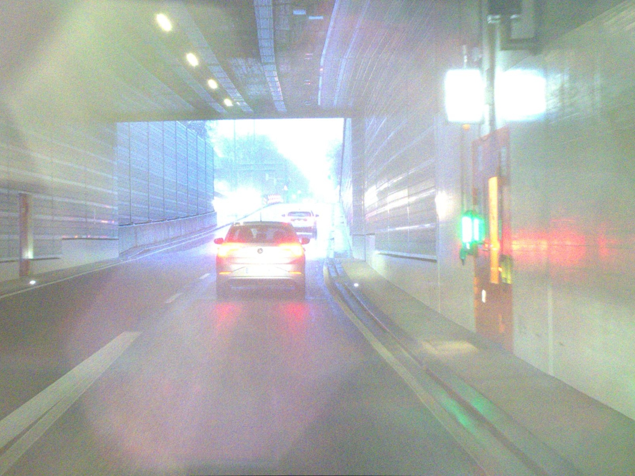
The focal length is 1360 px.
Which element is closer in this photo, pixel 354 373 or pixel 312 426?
pixel 312 426

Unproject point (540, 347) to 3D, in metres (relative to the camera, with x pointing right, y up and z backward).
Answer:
(2.21, -1.08, -13.53)

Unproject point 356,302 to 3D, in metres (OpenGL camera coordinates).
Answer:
(0.67, -1.10, -23.44)

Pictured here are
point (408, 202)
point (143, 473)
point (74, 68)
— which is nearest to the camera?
point (143, 473)

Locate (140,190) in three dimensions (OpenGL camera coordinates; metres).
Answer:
(-6.69, 1.77, -51.37)

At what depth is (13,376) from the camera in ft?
41.1

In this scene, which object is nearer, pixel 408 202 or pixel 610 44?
pixel 610 44

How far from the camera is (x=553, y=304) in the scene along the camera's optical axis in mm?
12870

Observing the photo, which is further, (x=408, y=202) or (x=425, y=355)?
(x=408, y=202)

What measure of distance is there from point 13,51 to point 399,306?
11.1m

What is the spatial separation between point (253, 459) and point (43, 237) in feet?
83.6

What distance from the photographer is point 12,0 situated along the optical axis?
21.7 m

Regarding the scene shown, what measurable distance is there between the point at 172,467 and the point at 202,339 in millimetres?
8127

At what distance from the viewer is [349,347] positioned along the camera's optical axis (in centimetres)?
1529

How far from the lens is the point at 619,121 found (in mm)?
10277

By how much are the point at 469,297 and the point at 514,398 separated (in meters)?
7.35

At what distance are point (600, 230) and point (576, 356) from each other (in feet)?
4.87

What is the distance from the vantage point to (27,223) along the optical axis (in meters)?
31.2

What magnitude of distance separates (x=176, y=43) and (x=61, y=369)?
14.8 meters

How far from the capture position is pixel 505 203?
15.7 m

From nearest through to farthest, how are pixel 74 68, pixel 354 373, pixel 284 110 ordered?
1. pixel 354 373
2. pixel 74 68
3. pixel 284 110

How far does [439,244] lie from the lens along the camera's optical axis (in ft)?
73.0

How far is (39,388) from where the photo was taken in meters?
11.9
